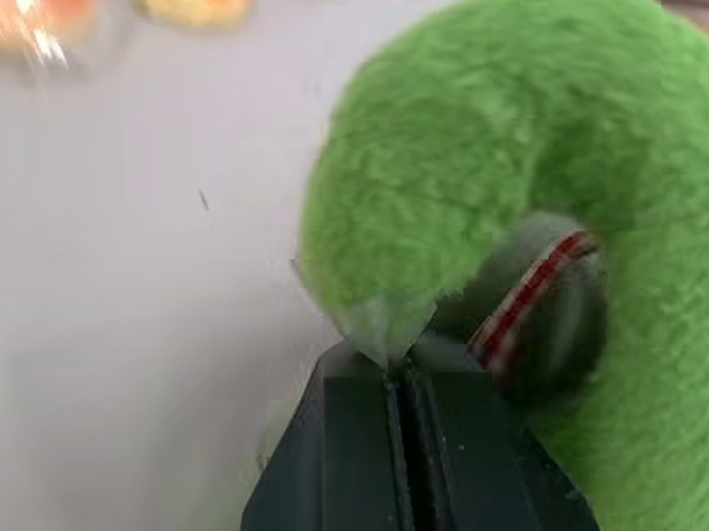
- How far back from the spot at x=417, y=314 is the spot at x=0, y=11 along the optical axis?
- 9.2 in.
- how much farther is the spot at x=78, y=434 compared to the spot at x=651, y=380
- 5.1 in.
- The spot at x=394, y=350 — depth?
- 3.1 in.
